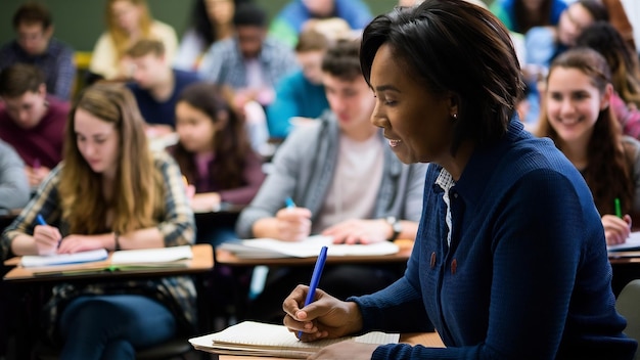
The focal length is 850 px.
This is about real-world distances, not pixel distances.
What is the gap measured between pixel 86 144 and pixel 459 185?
189cm

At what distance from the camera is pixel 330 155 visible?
3307mm

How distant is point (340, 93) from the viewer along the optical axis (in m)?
3.22

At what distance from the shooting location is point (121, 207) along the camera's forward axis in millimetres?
2967

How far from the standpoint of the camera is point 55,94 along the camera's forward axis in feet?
22.9

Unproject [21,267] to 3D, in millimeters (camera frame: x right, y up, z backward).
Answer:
(-925, -271, -2627)

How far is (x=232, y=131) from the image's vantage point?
4273 mm

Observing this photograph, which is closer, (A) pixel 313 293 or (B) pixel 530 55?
(A) pixel 313 293

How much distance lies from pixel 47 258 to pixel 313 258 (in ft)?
2.77

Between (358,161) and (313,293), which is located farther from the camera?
(358,161)

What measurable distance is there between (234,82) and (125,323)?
165 inches

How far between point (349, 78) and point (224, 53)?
3.59 metres

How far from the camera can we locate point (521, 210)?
1.24 m

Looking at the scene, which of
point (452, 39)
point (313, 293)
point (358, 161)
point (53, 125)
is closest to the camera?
point (452, 39)

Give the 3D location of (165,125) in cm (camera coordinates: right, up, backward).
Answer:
(-102, 36, -557)

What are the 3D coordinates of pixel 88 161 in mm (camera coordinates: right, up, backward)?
(-817, 67, -2988)

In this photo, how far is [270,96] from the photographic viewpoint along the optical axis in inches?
247

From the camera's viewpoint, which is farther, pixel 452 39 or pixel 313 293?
pixel 313 293

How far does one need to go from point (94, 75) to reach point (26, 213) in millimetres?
4280

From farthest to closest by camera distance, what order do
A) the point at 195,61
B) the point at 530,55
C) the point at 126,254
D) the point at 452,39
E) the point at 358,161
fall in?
1. the point at 195,61
2. the point at 530,55
3. the point at 358,161
4. the point at 126,254
5. the point at 452,39

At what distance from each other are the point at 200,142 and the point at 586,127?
204 centimetres

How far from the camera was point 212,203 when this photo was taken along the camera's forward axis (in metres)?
3.76

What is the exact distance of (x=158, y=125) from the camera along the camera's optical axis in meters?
5.54
